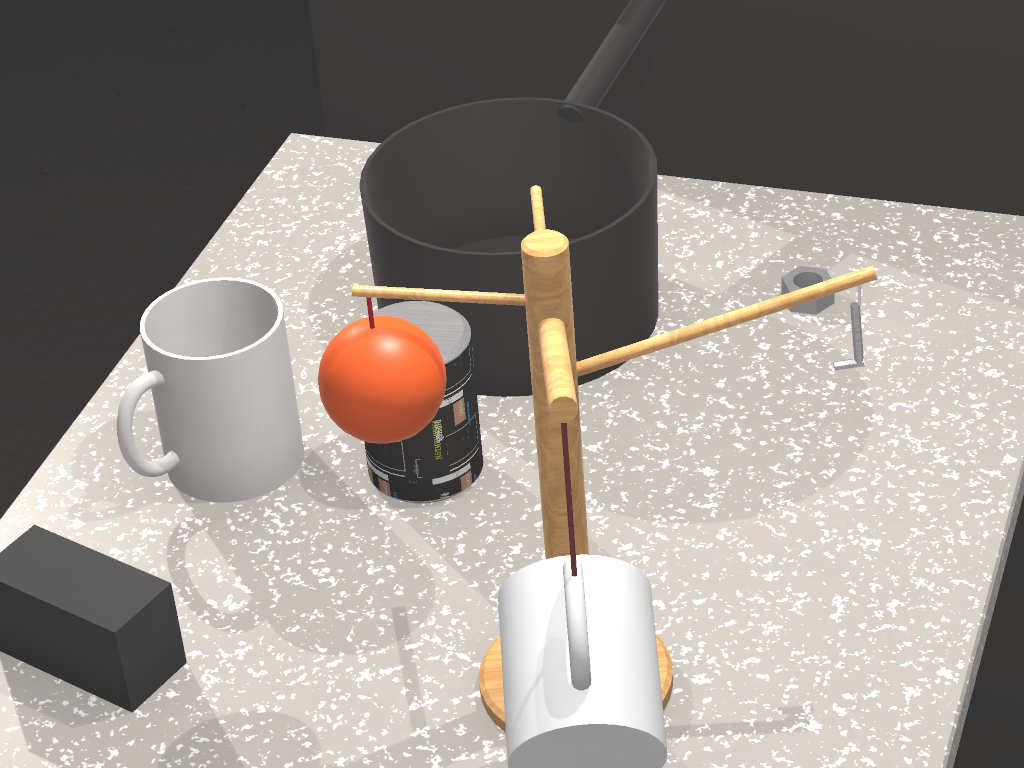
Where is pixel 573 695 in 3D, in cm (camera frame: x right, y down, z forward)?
(3.1, 15.5, 124.4)

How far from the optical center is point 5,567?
1454 mm

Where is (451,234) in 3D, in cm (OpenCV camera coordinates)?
(-4.4, -10.8, 179.5)

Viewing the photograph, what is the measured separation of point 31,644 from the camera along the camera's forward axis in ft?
4.800

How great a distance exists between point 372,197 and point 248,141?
6.812 ft

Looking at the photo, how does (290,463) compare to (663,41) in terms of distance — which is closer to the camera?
(290,463)

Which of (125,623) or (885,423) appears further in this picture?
(885,423)

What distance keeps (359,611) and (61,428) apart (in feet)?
5.789

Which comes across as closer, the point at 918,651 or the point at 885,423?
the point at 918,651

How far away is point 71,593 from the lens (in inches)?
56.36

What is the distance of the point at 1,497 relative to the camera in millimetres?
3084

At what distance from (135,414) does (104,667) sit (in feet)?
0.926

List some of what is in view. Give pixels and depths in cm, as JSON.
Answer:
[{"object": "block", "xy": [88, 618], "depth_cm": 141.3}]

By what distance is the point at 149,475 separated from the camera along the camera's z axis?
157.0cm

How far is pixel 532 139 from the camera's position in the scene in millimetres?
1763

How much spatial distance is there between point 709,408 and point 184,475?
34.4 centimetres

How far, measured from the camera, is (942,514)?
153.2 centimetres

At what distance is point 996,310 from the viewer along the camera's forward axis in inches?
66.97
